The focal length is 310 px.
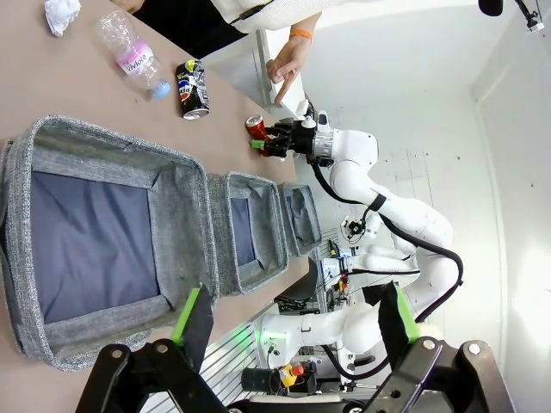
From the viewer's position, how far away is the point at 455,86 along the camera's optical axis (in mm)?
3123

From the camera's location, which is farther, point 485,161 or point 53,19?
point 485,161

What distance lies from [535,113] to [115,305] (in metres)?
2.96

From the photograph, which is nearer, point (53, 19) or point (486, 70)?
point (53, 19)

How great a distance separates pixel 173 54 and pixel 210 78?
0.481ft

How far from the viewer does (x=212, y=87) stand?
2.262 ft

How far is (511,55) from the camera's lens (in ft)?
6.33

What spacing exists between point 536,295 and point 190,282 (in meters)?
3.30

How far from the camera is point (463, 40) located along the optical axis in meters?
2.10

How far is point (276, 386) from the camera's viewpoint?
0.91 m

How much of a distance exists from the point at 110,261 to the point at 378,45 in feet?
8.82

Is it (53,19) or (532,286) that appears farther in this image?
(532,286)

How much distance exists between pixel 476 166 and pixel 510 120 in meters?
0.97

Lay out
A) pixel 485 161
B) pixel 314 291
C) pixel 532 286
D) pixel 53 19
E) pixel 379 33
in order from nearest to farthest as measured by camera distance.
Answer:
pixel 53 19 < pixel 314 291 < pixel 379 33 < pixel 532 286 < pixel 485 161

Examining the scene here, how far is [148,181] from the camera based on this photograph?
439mm

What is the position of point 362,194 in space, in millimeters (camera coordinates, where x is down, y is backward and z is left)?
(-43, -760, -206)

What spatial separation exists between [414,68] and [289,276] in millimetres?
2753

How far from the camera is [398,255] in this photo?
2.13 m

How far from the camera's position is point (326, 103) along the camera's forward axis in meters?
3.62

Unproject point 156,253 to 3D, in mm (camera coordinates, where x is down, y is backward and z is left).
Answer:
(63, -437, 184)

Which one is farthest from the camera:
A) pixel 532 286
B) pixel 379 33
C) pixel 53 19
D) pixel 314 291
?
pixel 532 286

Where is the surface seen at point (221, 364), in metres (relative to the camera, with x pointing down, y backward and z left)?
(0.436, -0.804, 0.165)

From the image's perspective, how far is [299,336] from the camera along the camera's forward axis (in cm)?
100.4
